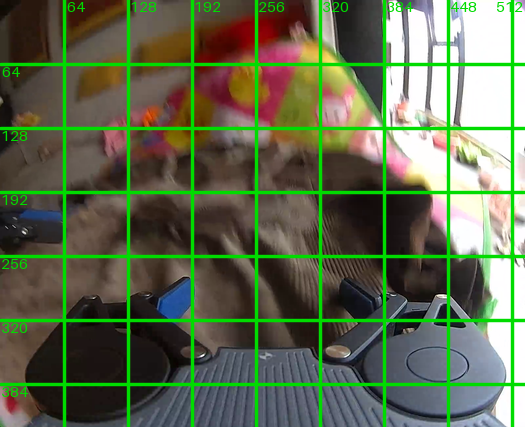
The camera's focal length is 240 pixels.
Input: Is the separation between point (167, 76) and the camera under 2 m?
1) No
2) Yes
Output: 2
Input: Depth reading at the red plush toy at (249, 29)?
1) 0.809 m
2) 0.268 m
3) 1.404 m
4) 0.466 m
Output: 1
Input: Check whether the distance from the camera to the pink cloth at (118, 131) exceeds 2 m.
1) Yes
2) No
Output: 2
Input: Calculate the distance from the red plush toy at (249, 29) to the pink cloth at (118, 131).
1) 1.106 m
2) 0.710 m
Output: 2
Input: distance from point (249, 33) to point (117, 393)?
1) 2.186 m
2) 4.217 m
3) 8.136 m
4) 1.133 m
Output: 4
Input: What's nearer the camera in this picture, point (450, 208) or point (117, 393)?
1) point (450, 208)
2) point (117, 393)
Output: 2
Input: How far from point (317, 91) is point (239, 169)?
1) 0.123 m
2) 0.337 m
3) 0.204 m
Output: 2
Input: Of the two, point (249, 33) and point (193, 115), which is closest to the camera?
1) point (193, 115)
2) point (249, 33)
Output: 1
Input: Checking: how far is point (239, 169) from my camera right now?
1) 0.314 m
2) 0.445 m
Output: 1
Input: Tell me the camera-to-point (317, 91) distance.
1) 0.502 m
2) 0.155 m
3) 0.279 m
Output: 1
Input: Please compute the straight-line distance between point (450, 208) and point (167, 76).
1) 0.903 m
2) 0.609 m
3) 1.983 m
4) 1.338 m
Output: 4
